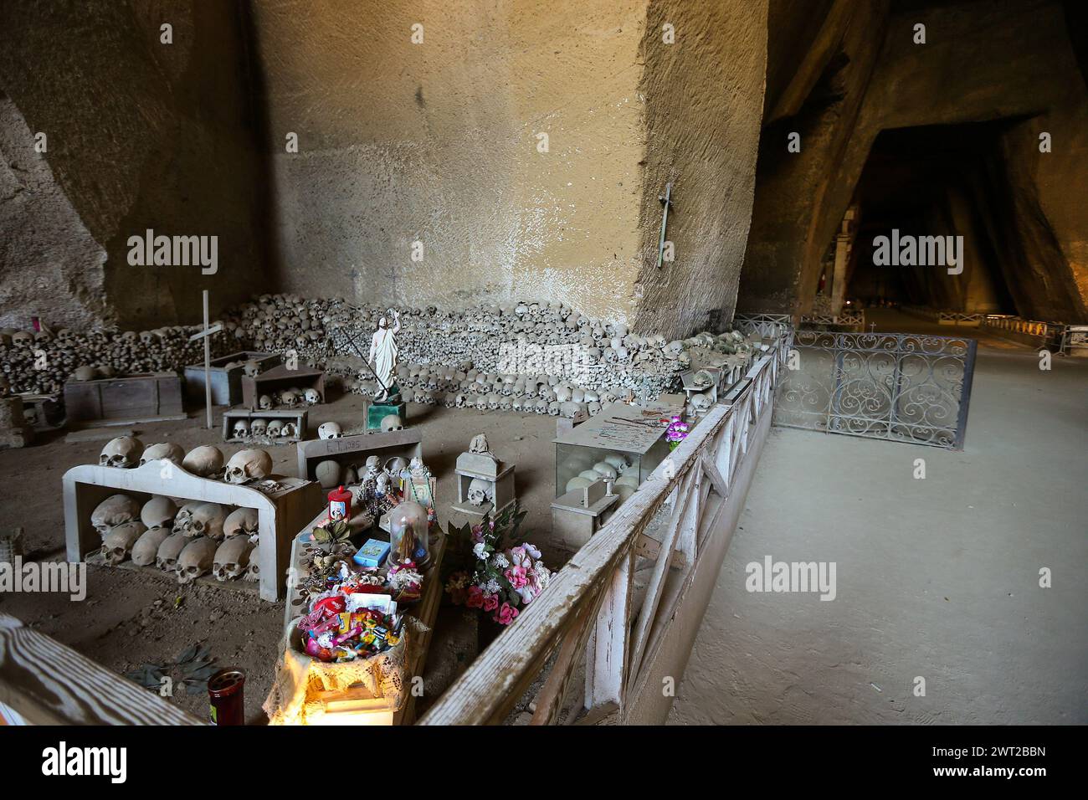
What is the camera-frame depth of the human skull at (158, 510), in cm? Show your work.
Edges: (140, 511), (177, 511)
Real span across the line of sight ≈ 28.2 cm
Span in the image = 177 - 140 = 37 px
Focal length ≈ 540 px
Distance from the camera = focal length × real span / span in the image = 540 × 28.2 / 37 = 411.6 cm
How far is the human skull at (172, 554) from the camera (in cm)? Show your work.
Edges: (181, 531), (160, 569)
Real span across the line of sight ≈ 32.2 cm
Span in the image = √((181 - 160)² + (569 - 531)²) = 43 px
Distance from the camera = focal length × real span / span in the image = 540 × 32.2 / 43 = 404.4 cm
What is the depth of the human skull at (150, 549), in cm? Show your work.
Edges: (158, 527), (138, 567)
Real span across the line of sight ≈ 33.2 cm
Span in the image = √((158 - 138)² + (567 - 527)²) = 45 px
Distance from the camera = focal length × real span / span in the image = 540 × 33.2 / 45 = 398.4 cm
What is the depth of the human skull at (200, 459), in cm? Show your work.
Edges: (181, 463), (224, 463)
Real span across the line of sight ≈ 32.2 cm
Span in the image = 224 - 181 = 43 px
Distance from the camera = focal length × real span / span in the image = 540 × 32.2 / 43 = 404.4 cm
